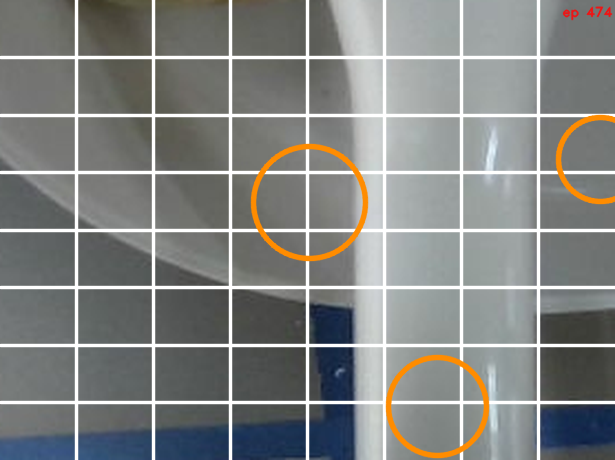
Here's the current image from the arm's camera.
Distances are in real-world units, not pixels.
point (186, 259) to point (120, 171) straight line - 0.8 inches
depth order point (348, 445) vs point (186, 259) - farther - Point (348, 445)
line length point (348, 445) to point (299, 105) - 3.4 inches
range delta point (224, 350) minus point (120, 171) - 1.5 inches
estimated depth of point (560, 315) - 8.6 inches
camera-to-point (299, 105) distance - 7.6 inches
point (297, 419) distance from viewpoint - 9.3 inches
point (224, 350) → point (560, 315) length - 3.0 inches
